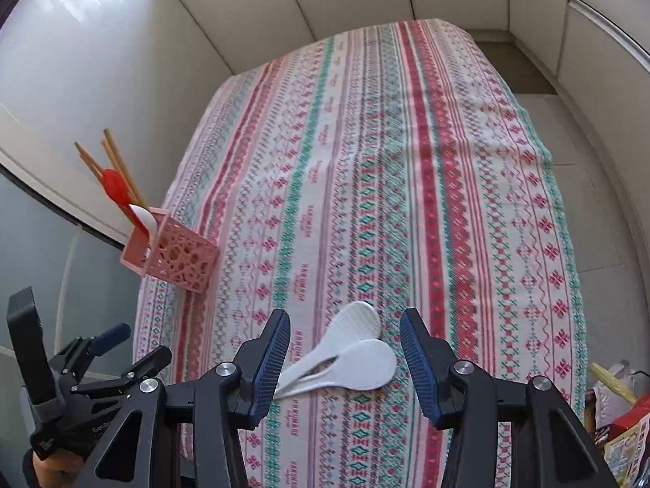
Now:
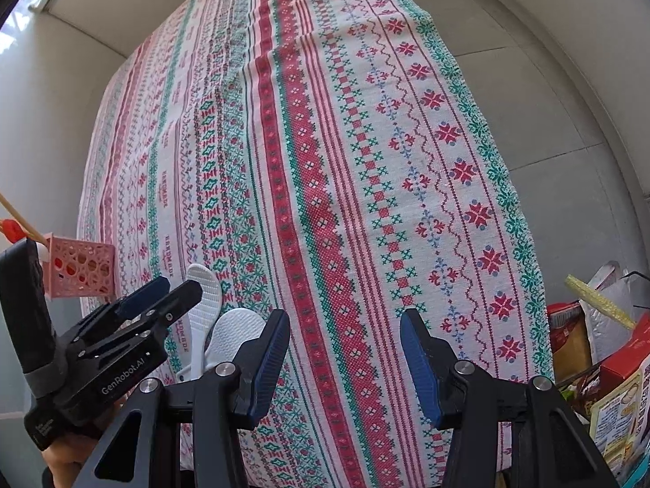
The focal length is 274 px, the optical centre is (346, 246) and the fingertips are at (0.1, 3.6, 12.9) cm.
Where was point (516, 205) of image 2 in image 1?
[580, 305]
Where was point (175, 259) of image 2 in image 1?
[311, 287]
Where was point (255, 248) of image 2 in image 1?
[406, 300]
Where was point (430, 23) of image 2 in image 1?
[550, 162]
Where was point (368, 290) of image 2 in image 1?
[486, 346]
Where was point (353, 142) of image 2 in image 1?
[493, 242]
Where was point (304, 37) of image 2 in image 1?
[462, 141]
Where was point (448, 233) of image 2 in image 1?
[541, 317]
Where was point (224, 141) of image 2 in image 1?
[385, 204]
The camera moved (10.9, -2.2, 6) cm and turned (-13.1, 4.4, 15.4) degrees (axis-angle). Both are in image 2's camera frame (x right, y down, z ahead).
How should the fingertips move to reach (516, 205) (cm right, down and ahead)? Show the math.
In image 1: (580, 305)
Lens distortion: too large to triangulate
Depth by eye ≈ 15.0 cm
Right of the camera ≈ 10.9 cm
Down from the camera ≈ -2.7 cm
Offset = (right, down, depth) - fingertips = (10.9, -2.7, 15.0) - (0.1, 3.6, 12.9) = (10.8, -6.3, 2.1) cm
Would closing now pinch that exact spot? no
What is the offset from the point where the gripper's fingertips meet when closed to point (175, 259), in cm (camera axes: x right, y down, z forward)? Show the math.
In image 1: (311, 287)
Lens distortion: too large to triangulate
Depth by eye ≈ 22.4 cm
Right of the camera ≈ -16.3 cm
Down from the camera ≈ 1.3 cm
Offset = (right, down, depth) - fingertips = (-16.3, 1.3, 22.4) - (0.1, 3.6, 12.9) = (-16.4, -2.3, 9.5) cm
Would closing now pinch that exact spot? no
